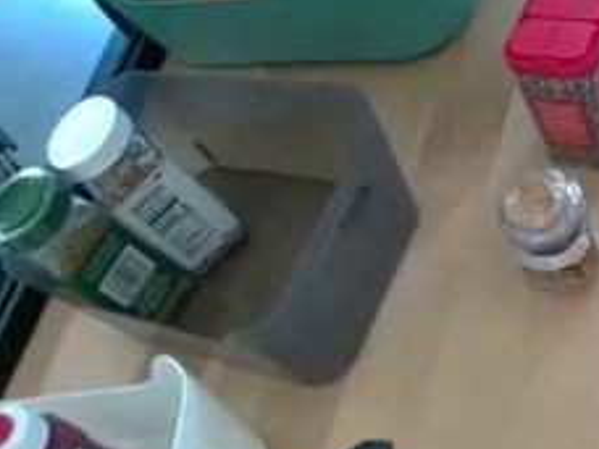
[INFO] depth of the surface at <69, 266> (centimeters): 47.0
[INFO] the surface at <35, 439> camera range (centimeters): 39.5
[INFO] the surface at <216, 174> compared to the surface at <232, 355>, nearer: surface at <232, 355>
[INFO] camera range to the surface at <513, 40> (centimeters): 39.7
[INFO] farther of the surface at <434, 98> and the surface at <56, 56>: surface at <56, 56>
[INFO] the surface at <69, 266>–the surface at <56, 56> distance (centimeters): 212.4
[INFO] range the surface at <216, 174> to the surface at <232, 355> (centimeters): 16.2
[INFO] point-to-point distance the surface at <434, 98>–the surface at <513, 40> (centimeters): 12.4
